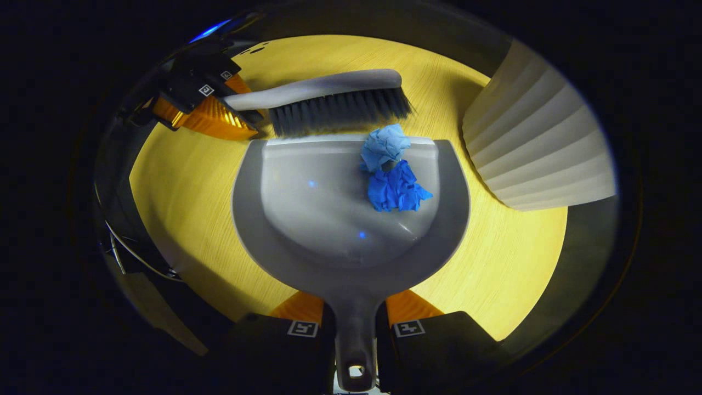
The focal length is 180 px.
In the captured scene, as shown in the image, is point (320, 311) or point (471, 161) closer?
point (320, 311)

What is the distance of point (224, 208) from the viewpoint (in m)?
0.192

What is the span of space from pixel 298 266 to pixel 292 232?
0.125 ft

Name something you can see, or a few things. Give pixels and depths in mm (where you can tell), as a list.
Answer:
- dustpan [329, 219]: 156 mm
- darker blue paper wad [396, 189]: 148 mm
- small broom [334, 104]: 139 mm
- light blue paper wad [385, 146]: 150 mm
- yellow wood-grain worktop [181, 186]
- white ribbed garbage bin [540, 159]

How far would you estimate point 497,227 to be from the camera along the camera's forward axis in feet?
0.574

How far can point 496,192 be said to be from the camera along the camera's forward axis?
0.166 meters

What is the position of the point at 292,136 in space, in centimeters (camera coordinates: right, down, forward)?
(-6.0, -7.5, 16.0)

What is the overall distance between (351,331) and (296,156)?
0.556 ft

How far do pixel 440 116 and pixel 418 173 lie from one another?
0.145 meters

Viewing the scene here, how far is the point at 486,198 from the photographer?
0.183 meters

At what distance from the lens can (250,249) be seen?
104mm

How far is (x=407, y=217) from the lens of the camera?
0.506 ft

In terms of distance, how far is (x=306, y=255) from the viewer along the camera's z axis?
0.144 m

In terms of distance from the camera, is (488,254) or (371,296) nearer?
(371,296)

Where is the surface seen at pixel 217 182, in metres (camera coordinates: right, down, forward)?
(-0.195, -0.031, 0.198)

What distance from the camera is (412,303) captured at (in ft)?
0.282

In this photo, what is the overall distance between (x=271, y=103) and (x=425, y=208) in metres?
0.180
